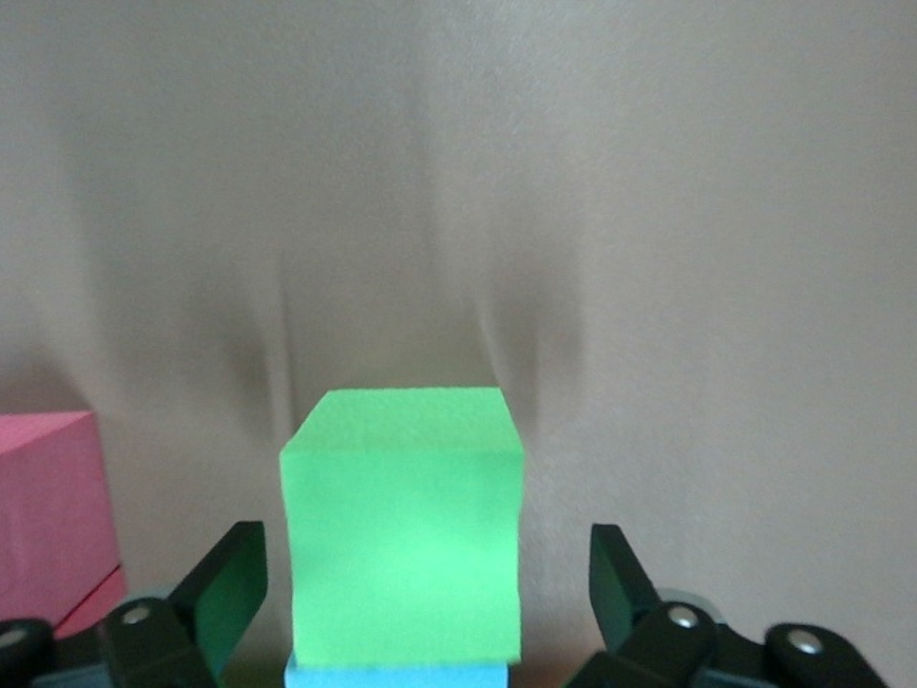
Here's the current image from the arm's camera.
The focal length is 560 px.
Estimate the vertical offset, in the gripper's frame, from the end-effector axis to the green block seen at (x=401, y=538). Up 22 millimeters.
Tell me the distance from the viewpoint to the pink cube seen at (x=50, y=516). 166 millimeters.
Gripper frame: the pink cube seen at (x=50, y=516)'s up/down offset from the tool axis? Up 12 millimeters.
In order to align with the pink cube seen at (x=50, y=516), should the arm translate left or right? Left.
